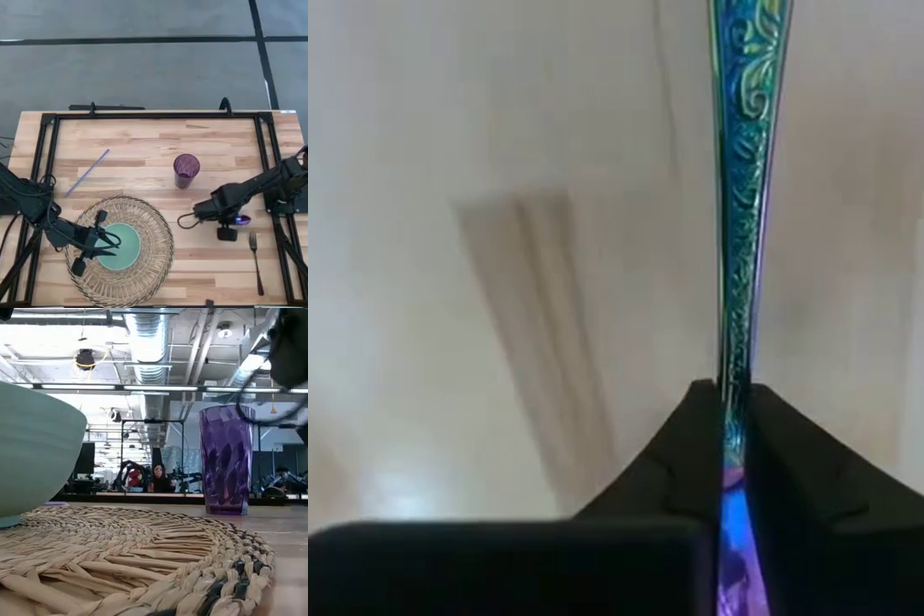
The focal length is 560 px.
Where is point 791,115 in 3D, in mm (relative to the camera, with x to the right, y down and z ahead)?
(30, -33, 91)

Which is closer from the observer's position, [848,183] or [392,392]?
[848,183]

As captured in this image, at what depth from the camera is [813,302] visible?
0.349 feet

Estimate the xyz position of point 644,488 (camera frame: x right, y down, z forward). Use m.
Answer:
(0.003, 0.021, 0.064)

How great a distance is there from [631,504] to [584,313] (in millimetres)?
59

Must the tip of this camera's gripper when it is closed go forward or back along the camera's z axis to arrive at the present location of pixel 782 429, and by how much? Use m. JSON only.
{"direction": "back", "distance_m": 0.027}

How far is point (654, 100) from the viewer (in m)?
0.093

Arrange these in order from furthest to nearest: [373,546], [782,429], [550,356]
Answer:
1. [550,356]
2. [782,429]
3. [373,546]

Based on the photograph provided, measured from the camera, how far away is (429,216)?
109mm

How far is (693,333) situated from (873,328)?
0.037 meters

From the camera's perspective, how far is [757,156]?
0.081 m

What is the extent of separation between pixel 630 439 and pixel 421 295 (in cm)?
5.5

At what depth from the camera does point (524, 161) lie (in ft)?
0.333

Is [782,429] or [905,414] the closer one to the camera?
[782,429]

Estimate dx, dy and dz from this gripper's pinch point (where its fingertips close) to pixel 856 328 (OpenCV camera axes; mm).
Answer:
(26, -15, 0)

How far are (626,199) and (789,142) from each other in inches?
1.20

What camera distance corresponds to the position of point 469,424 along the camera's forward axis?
0.134 m

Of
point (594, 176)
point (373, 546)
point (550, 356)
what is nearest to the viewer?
point (373, 546)

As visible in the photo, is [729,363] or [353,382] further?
[353,382]

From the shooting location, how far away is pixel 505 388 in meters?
0.127

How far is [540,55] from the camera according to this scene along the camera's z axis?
3.64 inches

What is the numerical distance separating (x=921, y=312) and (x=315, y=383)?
133 millimetres

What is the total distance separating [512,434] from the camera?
0.133m

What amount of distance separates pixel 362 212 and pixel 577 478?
0.076 m

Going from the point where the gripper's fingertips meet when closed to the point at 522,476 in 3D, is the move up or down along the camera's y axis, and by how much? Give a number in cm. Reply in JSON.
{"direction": "down", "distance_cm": 2.3}

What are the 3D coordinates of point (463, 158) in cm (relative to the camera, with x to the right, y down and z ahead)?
(-2.7, -2.7, 10.3)

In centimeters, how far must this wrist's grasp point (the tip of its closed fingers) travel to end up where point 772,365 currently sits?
1.4
